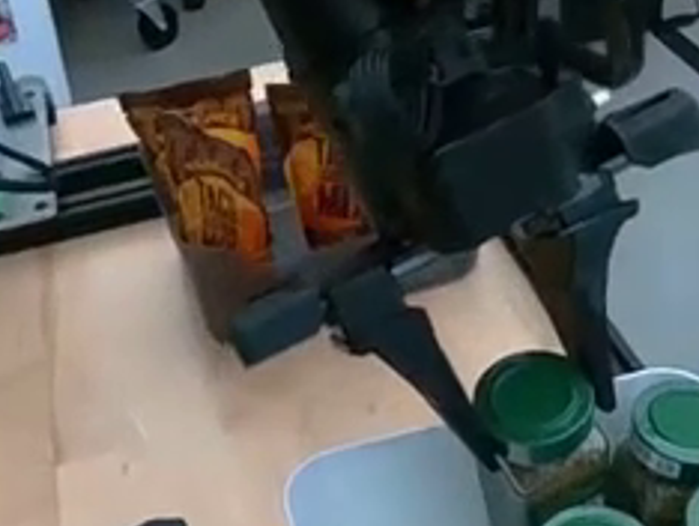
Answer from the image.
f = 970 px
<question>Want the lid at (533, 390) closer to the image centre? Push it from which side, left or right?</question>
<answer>Right.</answer>
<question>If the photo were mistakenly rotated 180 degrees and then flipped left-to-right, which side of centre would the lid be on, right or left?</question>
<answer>Right.</answer>
